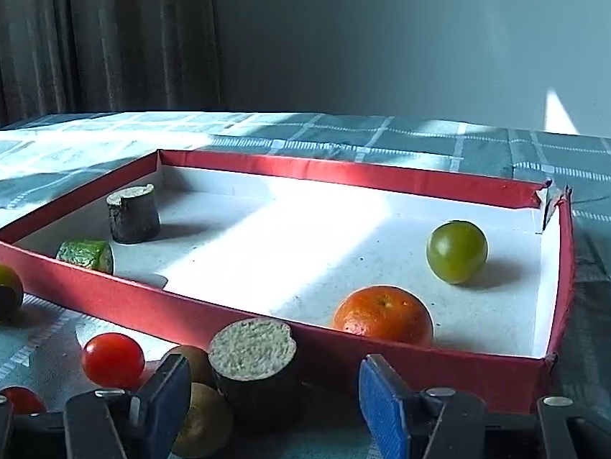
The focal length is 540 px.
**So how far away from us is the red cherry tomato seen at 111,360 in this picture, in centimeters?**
21.9 cm

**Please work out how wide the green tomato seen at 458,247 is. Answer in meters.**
0.034 m

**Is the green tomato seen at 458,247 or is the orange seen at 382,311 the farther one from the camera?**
the green tomato

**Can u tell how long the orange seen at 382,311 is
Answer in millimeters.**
39 mm

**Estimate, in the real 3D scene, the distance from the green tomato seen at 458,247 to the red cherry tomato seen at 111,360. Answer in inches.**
7.2 in

